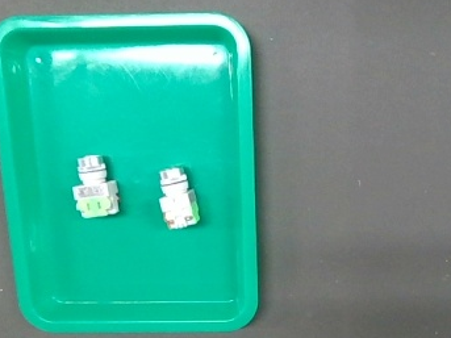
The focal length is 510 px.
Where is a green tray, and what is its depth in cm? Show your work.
Location: (147, 91)
Edges: (119, 15), (127, 331)
Span in the image = sqrt((127 - 119)^2 + (331 - 15)^2) = 316 px
Real span ≈ 33.2 cm
Distance = focal length * real span / span in the image = 510 * 33.2 / 316 = 53.6 cm
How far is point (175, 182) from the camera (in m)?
0.53
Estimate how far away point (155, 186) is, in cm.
55.8
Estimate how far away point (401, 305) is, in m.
0.58
